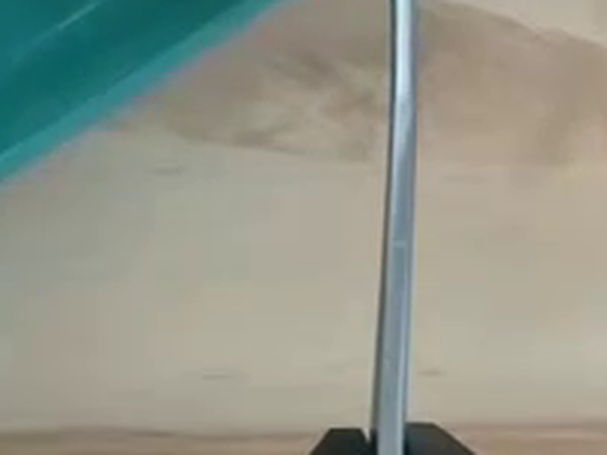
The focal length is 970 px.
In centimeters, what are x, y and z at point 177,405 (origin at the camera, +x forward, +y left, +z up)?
(17.5, 2.3, -3.3)

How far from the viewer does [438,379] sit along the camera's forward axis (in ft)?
0.71

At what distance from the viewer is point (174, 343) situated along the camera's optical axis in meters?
0.18

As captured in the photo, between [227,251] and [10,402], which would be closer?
[10,402]

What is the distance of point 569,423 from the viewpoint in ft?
0.79

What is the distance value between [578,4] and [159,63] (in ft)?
0.48

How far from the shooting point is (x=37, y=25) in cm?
17.0

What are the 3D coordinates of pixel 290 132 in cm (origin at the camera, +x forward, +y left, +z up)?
(20.2, 0.3, 1.9)

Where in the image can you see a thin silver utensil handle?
[400,179]

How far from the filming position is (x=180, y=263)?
0.18m

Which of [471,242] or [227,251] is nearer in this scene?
[227,251]

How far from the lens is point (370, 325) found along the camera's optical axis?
206mm

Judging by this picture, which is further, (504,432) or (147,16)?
(504,432)

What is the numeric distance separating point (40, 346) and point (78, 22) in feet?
0.19

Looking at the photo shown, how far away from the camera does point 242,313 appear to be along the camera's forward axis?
0.19 metres

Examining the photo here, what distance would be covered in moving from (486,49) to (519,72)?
0.01 m

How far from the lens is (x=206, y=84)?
0.19 m

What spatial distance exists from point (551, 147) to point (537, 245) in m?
0.03
